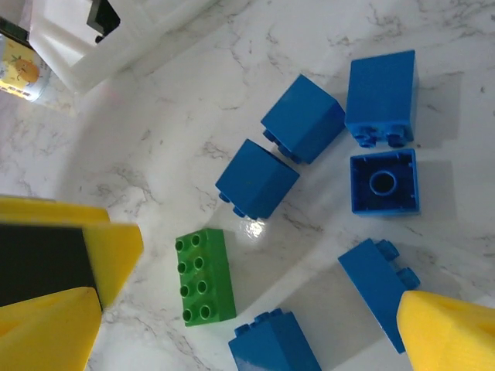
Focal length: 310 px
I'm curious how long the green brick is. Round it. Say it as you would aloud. Six centimetres.
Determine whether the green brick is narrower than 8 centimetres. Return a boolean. True
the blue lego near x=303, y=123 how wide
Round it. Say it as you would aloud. Four centimetres.
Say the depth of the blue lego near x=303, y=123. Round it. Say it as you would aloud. Eighteen centimetres.
